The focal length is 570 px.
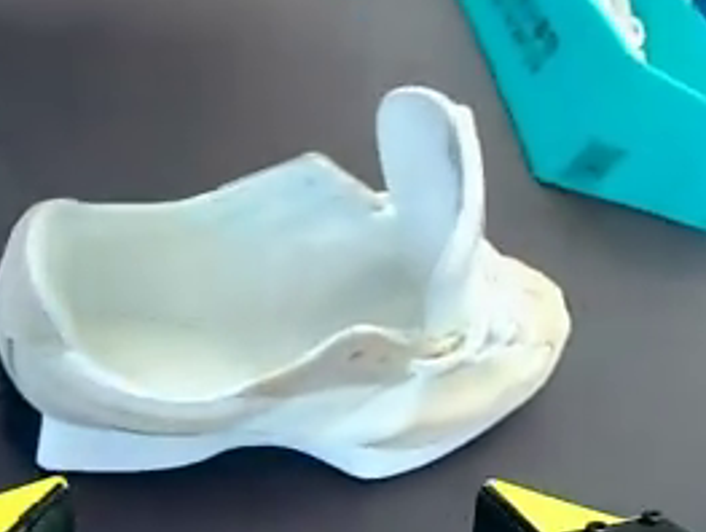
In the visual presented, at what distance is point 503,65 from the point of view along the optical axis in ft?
1.67

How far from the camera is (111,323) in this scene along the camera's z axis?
21.5 centimetres

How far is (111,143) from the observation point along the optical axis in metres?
0.32

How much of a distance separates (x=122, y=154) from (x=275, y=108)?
0.12 metres

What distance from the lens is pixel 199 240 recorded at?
8.70 inches

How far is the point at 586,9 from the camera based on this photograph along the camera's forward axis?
39.2 centimetres

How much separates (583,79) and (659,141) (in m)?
0.09

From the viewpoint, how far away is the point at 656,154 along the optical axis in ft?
1.40

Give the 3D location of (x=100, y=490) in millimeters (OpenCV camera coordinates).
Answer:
(-110, 100, 219)

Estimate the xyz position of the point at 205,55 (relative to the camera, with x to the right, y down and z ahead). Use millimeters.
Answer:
(-108, -161, 398)

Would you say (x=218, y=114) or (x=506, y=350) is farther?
(x=218, y=114)

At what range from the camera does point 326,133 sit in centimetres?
39.3

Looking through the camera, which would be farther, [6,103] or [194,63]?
[194,63]

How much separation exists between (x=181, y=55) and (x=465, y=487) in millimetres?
351

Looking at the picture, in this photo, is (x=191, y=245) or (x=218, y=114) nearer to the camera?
(x=191, y=245)

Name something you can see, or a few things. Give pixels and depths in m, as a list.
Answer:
- shoe [267, 310]: 0.234 m

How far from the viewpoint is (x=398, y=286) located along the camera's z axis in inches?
8.81

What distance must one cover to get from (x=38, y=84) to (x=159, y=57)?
9.3cm
